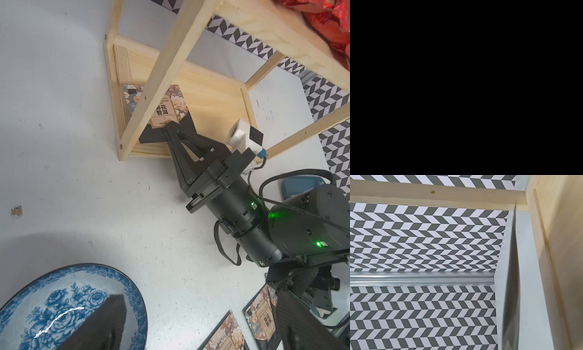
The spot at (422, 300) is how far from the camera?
26.9 in.
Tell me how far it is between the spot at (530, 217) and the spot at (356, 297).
25.2 in.
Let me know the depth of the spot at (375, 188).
8.0 in.
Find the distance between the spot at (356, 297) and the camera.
27.0 in.
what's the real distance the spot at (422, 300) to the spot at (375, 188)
20.1 in.
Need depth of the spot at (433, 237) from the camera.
22.1 in.
